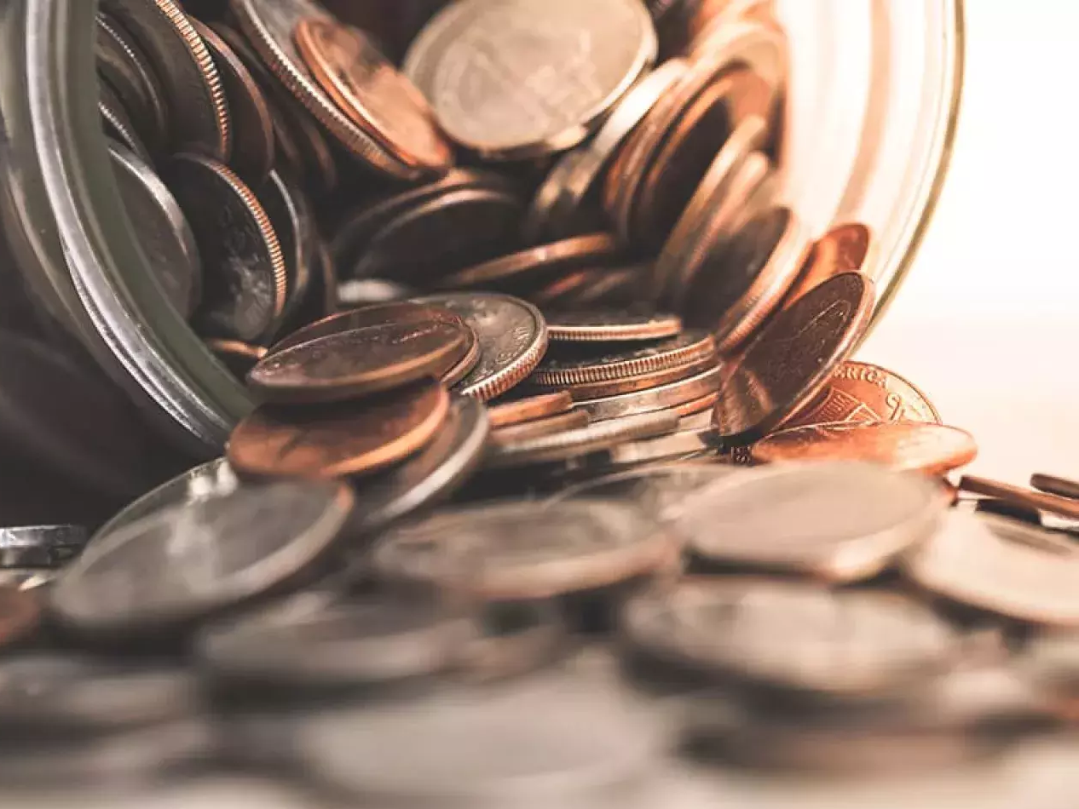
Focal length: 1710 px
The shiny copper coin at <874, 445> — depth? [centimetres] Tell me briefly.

About 15.3cm.

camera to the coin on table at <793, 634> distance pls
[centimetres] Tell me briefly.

Its depth is about 11.6cm.

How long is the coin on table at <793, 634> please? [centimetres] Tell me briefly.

I'd put the coin on table at <793, 634> at 2.3cm.

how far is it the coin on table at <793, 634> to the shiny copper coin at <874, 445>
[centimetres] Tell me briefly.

I'd say 4.1cm.

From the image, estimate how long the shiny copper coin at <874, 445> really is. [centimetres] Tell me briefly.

Looks like 2.0cm.

